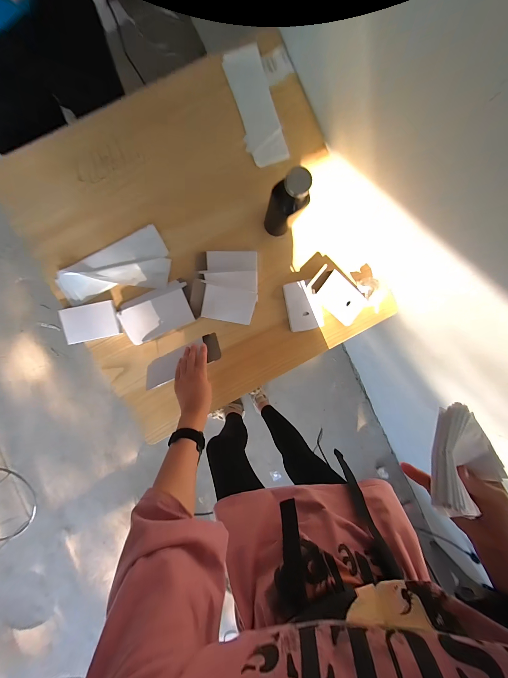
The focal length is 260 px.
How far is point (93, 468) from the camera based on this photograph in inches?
49.16

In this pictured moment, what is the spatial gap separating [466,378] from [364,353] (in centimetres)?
52.7

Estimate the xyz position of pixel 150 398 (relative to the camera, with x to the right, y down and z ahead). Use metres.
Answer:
(-0.281, 0.163, 0.700)

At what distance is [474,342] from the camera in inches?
22.98

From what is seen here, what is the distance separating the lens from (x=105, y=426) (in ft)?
4.033

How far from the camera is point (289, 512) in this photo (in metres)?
0.513

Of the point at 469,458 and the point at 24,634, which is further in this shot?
the point at 24,634

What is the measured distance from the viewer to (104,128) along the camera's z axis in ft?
2.027

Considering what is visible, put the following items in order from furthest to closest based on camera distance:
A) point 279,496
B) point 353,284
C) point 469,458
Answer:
point 353,284 → point 279,496 → point 469,458

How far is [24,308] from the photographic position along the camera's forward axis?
3.746 feet

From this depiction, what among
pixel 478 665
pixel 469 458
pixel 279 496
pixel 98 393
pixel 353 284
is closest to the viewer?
pixel 478 665

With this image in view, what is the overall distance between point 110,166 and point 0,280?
901 mm

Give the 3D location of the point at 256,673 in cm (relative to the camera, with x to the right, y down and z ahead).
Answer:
(0.2, 24.4, 18.8)

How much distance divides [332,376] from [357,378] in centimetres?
13.4

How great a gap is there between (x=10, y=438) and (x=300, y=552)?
56.84 inches

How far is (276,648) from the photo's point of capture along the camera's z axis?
0.678ft

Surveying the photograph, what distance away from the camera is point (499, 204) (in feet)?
1.419

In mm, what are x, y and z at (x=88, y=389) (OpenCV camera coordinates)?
(-770, 234, 1195)

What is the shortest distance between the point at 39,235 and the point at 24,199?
7.7 centimetres

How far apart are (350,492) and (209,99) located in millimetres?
988

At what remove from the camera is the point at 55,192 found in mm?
608

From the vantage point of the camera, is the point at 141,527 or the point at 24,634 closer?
the point at 141,527
